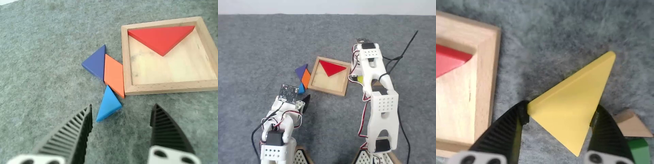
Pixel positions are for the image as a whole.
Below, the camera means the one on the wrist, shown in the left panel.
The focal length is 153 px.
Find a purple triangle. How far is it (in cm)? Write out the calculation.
Position in the image: (96, 63)
Edge pixels: (83, 61), (104, 62)
Size in pixels = sqrt((104 - 83)^2 + (62 - 61)^2) = 21 px
True size: about 3.1 cm
Depth = focal length * true size / size in pixels = 153 * 3.1 / 21 = 22.6 cm
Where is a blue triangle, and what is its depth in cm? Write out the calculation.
Position in the image: (108, 105)
Edge pixels: (100, 102), (119, 109)
Size in pixels = sqrt((119 - 100)^2 + (109 - 102)^2) = 20 px
True size: about 2.3 cm
Depth = focal length * true size / size in pixels = 153 * 2.3 / 20 = 17.6 cm
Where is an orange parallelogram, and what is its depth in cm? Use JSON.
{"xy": [113, 75], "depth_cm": 20.3}
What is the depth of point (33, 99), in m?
0.213
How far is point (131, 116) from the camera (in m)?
0.178
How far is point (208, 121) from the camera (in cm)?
16.2
